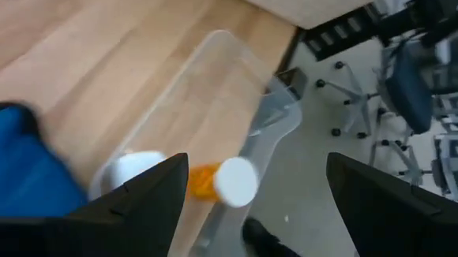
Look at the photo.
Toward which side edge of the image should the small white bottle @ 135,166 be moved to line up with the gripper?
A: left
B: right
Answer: B: right
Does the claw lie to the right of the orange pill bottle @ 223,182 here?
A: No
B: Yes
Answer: B: Yes
